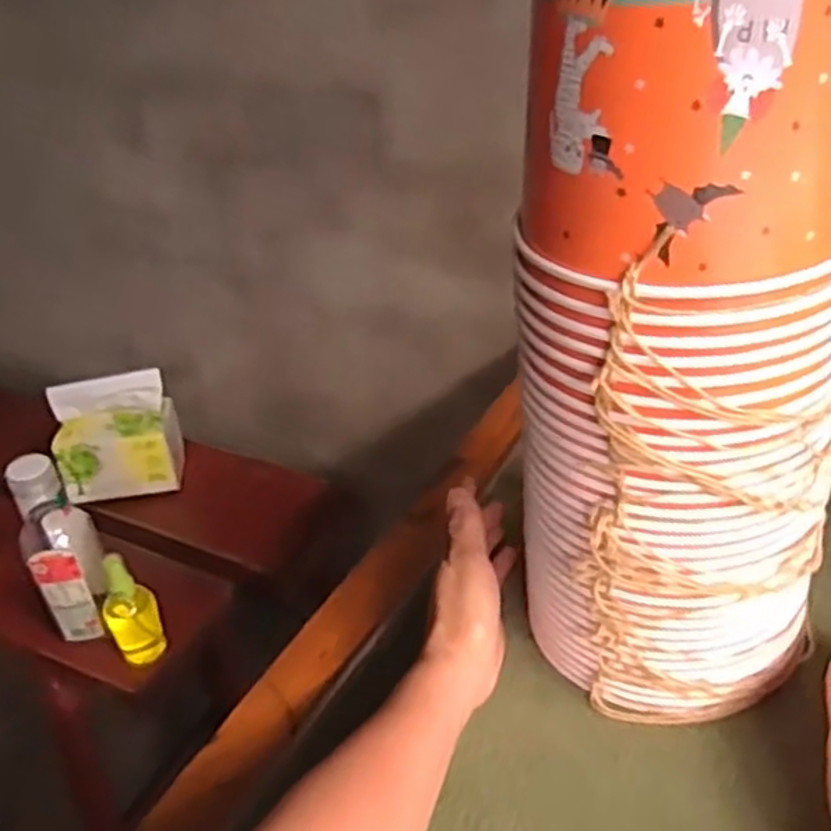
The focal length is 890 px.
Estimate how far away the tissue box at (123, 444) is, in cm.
105.8
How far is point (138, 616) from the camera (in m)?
0.830
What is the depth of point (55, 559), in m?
0.837
